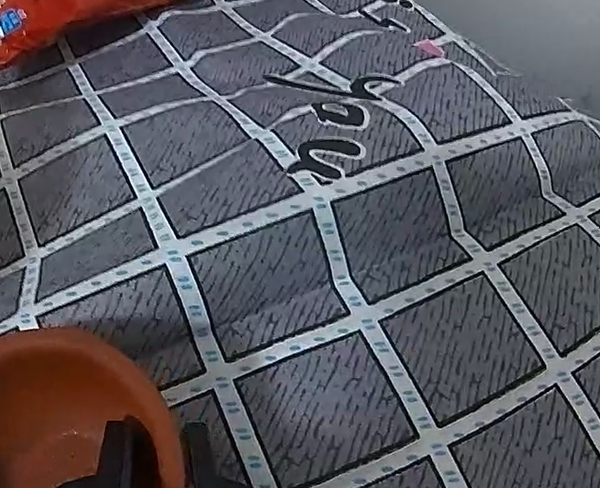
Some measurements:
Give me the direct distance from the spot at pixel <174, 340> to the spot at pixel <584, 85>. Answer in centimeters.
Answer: around 32.4 centimeters
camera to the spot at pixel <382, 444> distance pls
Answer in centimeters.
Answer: around 12.4 centimeters
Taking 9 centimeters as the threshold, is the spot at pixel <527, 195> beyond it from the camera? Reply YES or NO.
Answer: YES
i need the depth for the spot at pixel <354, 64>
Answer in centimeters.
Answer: around 20.4 centimeters
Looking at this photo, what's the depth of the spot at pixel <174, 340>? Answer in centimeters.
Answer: around 13.7 centimeters
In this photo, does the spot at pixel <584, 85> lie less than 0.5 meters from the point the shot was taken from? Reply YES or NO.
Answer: YES
